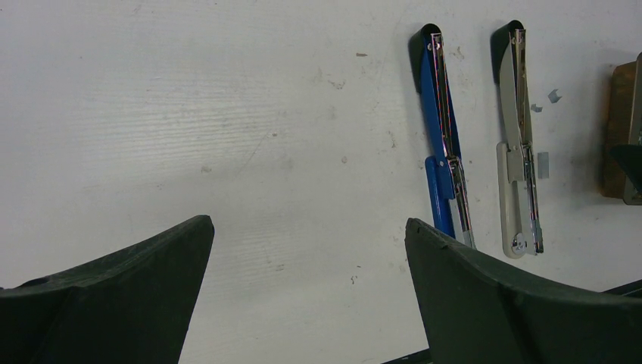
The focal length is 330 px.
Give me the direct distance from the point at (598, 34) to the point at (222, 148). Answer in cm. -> 53 centimetres.
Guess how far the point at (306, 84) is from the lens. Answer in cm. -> 32 centimetres.
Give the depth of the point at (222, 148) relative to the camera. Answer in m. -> 0.30 metres.
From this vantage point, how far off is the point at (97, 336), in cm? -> 7 centimetres.
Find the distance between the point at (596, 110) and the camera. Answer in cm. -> 46 centimetres.
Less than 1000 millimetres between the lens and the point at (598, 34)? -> Yes.
